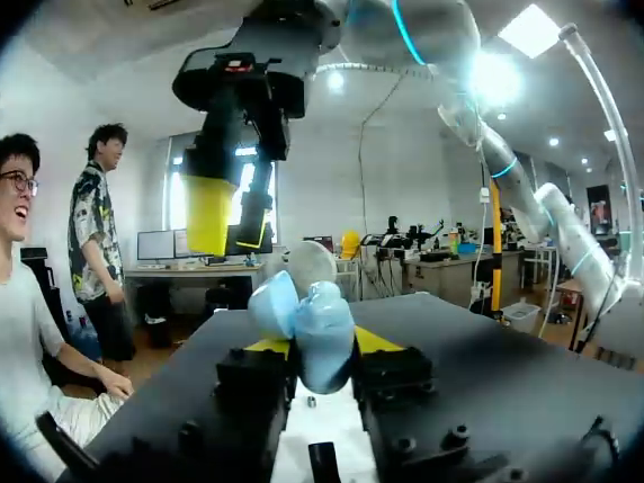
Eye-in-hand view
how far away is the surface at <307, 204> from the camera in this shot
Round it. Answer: About 9 feet.
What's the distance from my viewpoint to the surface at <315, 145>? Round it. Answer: About 9 feet.
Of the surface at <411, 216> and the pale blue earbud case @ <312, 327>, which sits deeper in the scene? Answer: The surface at <411, 216>.
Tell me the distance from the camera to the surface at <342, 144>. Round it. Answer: About 9 feet.
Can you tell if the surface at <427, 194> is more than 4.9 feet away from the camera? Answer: Yes.
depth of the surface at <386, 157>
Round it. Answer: About 9 feet.
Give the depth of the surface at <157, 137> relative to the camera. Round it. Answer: About 8 feet.
